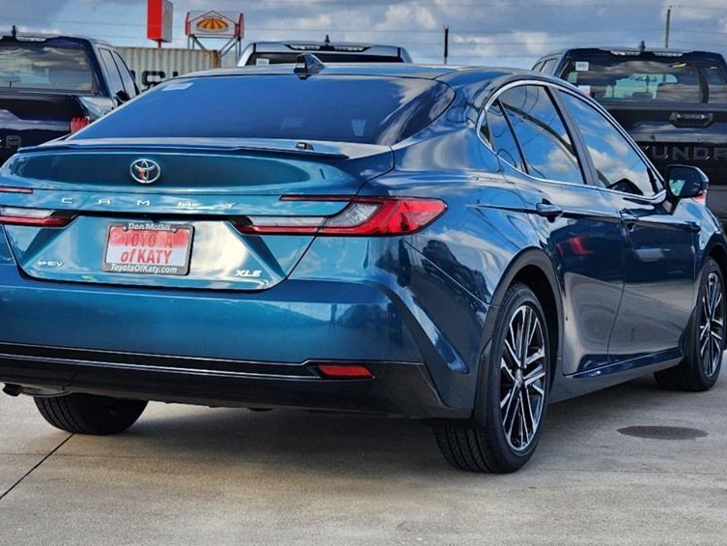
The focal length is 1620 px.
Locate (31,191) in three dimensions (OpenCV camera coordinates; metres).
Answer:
(-1.18, -0.29, 5.72)

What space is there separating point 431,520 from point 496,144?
163 cm

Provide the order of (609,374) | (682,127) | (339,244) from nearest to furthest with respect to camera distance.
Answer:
1. (339,244)
2. (609,374)
3. (682,127)

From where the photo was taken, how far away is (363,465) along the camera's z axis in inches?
246

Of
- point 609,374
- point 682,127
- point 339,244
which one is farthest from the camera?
point 682,127

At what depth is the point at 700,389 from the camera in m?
8.50

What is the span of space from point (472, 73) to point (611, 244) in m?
1.09

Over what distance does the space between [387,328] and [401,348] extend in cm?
10

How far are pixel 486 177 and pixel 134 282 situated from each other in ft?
4.48

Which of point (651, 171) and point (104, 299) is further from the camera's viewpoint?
point (651, 171)

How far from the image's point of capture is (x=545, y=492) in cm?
586

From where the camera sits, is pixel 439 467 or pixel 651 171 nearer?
pixel 439 467

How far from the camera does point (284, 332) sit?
209 inches

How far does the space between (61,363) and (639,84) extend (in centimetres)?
1073

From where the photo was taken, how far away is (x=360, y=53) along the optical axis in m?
15.7

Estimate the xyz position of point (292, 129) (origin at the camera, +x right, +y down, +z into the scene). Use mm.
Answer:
(-266, -532, 6031)

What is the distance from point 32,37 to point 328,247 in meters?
10.6

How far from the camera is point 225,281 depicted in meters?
5.38

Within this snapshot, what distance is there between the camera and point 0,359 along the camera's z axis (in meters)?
5.72

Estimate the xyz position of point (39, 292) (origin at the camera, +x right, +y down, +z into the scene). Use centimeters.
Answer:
(-113, 7, 562)

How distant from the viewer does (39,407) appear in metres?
6.58

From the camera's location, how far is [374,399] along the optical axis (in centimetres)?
540
